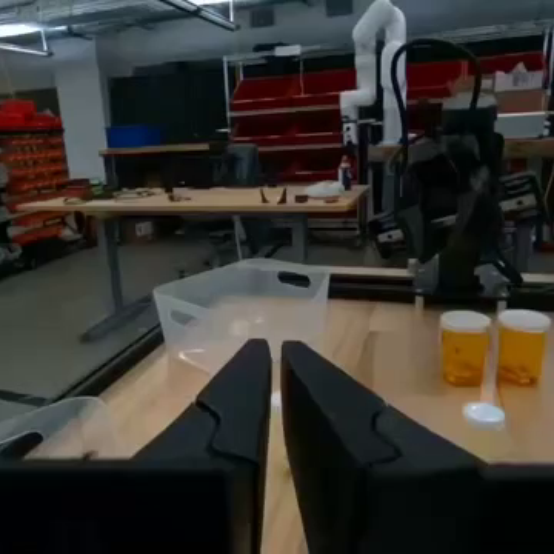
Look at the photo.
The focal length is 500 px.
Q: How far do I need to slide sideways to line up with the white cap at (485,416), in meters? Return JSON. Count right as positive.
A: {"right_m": 0.213}
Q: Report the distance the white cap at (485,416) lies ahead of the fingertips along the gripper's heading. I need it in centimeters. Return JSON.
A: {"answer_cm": 28.4}
